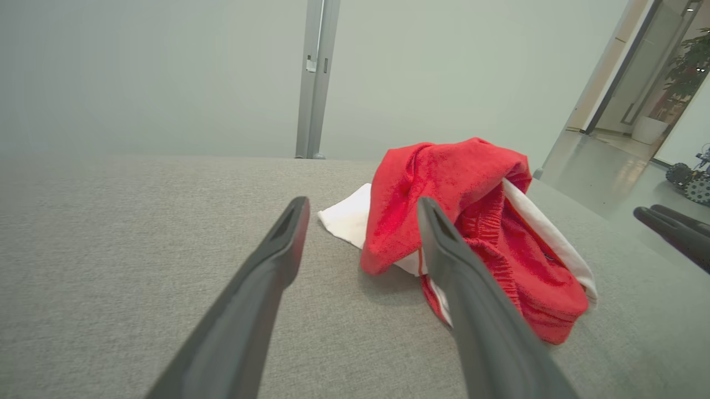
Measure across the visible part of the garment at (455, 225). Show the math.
Real size ≈ 21.8 cm
Endpoints: (388, 150), (560, 343)
Size in pixels = √((560 − 388)² + (343 − 150)²) = 259 px
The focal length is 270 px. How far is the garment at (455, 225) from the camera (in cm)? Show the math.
Distance = focal length × real size ÷ size in pixels = 270 × 21.8 ÷ 259 = 22.7 cm
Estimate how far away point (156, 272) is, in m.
0.211
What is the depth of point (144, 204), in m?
0.277
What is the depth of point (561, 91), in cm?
94.1
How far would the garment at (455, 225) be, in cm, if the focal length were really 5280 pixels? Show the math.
Distance = focal length × real size ÷ size in pixels = 5280 × 21.8 ÷ 259 = 444.4 cm
